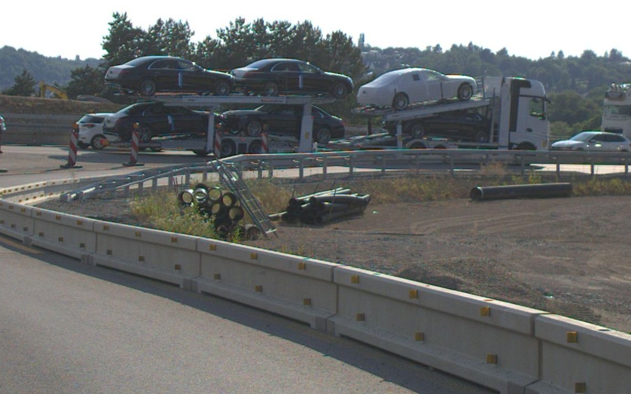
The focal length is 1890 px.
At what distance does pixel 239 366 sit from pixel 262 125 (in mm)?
63129

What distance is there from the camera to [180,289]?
726 inches

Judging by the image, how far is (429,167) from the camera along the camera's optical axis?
65.6m

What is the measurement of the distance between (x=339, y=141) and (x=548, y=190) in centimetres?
1131

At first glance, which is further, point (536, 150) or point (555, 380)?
point (536, 150)

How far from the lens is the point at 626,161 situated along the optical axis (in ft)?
252

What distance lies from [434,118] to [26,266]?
193ft

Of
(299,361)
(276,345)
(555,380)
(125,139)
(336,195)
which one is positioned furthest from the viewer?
(125,139)

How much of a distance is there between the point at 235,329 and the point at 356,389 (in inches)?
143

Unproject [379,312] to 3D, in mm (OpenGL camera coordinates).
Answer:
(459, -824, -13618)

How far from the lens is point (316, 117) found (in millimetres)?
76582

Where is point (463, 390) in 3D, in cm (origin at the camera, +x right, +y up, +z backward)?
(88, -114, -1123)

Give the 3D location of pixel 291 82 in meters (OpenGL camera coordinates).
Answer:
(-0.98, 4.58, -75.74)

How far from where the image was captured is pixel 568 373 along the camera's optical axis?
1009 centimetres

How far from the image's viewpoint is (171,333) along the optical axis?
1431 cm

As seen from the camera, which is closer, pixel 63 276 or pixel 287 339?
pixel 287 339

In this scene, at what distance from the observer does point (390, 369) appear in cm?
1226

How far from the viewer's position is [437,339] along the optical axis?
12.0 metres

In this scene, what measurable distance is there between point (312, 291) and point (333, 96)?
61682mm

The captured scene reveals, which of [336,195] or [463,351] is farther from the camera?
[336,195]

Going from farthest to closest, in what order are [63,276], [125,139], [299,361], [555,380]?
[125,139] > [63,276] > [299,361] > [555,380]

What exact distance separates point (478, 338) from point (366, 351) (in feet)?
5.92

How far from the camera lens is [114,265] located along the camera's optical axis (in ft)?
70.5
